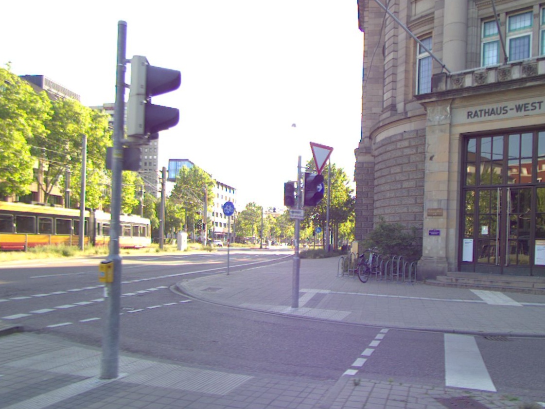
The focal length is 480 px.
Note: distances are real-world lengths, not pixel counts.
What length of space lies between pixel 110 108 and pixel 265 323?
488cm

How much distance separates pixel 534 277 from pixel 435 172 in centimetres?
509

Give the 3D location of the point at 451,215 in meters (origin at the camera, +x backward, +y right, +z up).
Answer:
(-17.87, 6.80, -0.41)

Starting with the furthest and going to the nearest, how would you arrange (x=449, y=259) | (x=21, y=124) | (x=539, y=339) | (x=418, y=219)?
(x=21, y=124)
(x=418, y=219)
(x=449, y=259)
(x=539, y=339)

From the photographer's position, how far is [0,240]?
32.9 m

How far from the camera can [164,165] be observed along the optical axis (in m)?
43.9

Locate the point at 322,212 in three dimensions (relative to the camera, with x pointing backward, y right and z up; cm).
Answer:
(-6163, 653, -104)

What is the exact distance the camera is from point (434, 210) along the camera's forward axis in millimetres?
18053

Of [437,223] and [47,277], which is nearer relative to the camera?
[47,277]

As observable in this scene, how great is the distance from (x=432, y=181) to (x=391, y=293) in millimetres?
6456

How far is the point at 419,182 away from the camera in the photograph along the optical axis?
20171 millimetres

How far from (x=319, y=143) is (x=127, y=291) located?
6072 mm

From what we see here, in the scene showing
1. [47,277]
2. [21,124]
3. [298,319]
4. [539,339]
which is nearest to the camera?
[539,339]

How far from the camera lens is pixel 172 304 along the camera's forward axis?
413 inches

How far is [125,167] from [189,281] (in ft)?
32.7

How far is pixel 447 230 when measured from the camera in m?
17.9

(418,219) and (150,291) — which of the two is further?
(418,219)

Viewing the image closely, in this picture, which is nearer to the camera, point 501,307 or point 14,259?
point 501,307

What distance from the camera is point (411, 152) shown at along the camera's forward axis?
2040 centimetres

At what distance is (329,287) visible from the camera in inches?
560

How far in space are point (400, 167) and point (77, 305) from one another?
15.1 metres

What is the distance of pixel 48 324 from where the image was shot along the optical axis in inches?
298

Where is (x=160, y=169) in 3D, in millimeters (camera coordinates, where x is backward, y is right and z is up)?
(-43627, -9949, 2945)
